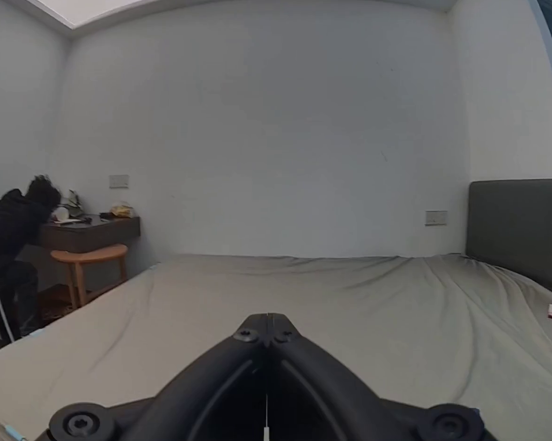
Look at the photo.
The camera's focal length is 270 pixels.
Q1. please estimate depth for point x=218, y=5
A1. 148.7 centimetres.

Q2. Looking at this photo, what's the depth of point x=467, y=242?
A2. 152.4 centimetres.

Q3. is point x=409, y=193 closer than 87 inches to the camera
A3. Yes.

